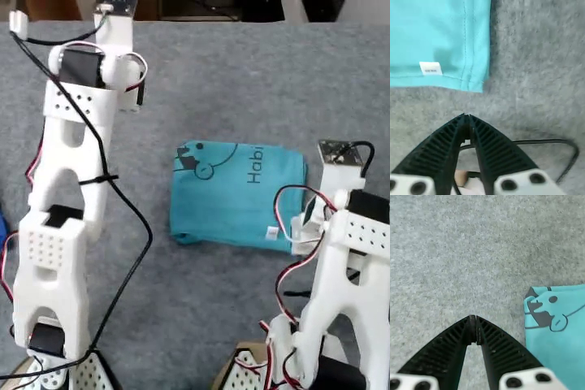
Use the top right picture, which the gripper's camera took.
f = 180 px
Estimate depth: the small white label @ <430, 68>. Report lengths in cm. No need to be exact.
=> 15
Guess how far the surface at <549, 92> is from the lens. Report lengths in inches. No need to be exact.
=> 7
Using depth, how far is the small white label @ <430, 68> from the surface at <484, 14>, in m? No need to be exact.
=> 0.06
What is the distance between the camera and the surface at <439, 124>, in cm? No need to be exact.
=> 19
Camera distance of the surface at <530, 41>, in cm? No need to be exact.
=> 15
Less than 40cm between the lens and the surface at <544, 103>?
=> yes
